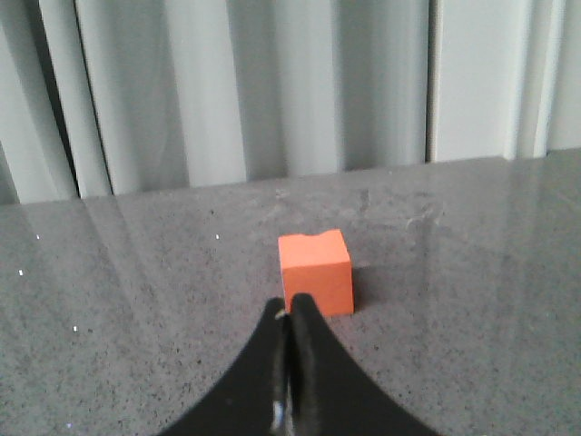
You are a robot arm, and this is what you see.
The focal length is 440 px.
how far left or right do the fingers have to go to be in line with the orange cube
right: 2.1 centimetres
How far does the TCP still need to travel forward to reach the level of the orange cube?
24.1 centimetres
